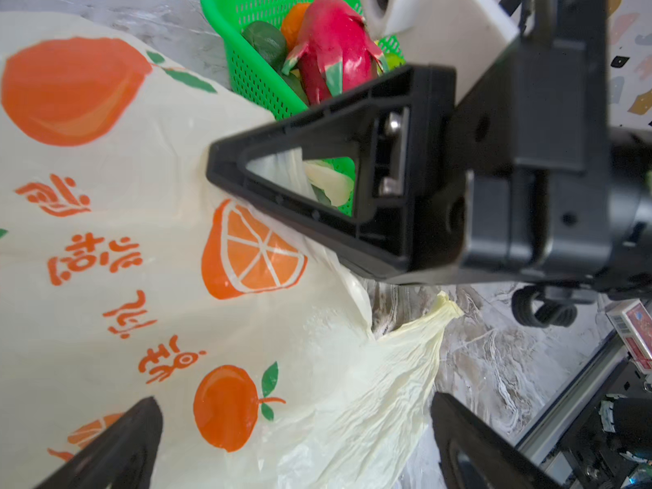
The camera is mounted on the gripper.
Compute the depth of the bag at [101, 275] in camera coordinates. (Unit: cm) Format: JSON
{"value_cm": 11.8}

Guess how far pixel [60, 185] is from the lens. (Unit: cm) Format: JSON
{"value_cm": 10.8}

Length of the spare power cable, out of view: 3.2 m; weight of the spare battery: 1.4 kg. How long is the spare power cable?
3.2 m

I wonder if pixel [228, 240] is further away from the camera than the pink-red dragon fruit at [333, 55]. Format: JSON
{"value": false}

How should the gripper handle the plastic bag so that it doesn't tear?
Pinch a gathered fold and lift it slowly.

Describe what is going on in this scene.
A black robot gripper is at a white plastic bag printed with orange fruit and red-orange writing, lying on a grey marble-patterned surface. Behind it is a green basket holding a dragon fruit and other produce. More black equipment can be seen at the lower right.

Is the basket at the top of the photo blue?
No, it's green.

